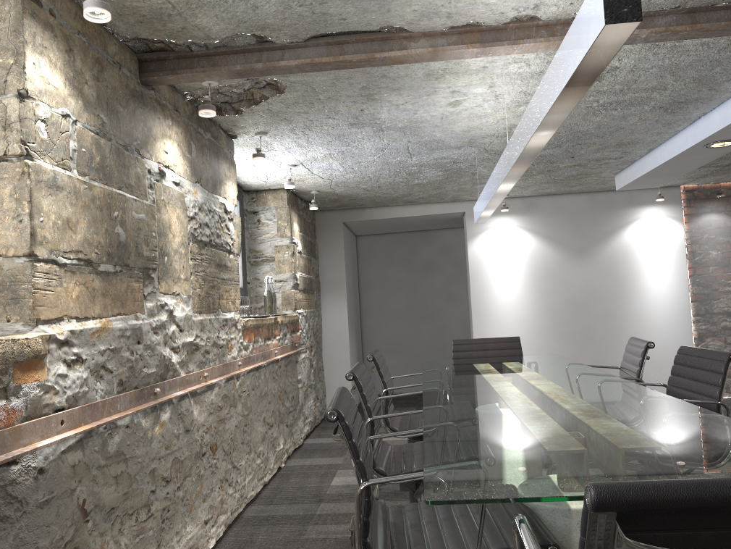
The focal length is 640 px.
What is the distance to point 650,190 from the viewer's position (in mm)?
6536

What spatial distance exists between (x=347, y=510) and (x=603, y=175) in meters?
3.81

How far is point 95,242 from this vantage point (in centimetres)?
211

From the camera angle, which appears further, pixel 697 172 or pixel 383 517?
pixel 697 172

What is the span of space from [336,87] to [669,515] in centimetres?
255

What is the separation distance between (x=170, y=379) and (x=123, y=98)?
1124 millimetres

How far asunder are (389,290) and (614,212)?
2.83m

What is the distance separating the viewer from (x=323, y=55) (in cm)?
255

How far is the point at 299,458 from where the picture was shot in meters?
4.81

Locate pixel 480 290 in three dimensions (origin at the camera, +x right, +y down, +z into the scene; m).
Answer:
(1.19, 0.17, 6.64)

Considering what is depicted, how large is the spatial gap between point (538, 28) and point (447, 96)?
2.80 ft

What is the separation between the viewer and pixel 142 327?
2.39 meters

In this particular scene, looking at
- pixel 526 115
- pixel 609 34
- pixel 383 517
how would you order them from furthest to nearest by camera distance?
pixel 526 115
pixel 383 517
pixel 609 34

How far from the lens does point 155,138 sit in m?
2.68

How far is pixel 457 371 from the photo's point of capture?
3618 mm

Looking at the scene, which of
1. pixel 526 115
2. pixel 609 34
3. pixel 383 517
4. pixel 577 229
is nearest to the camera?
pixel 609 34

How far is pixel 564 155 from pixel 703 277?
2.34 meters

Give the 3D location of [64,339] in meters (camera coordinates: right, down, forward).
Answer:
(-0.88, 0.19, 1.89)

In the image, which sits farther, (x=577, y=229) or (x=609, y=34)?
(x=577, y=229)

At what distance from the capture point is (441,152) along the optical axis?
4494mm

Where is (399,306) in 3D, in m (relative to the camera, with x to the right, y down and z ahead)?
(0.42, 0.40, 8.07)

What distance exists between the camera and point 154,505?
7.99 feet

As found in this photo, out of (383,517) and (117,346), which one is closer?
(383,517)
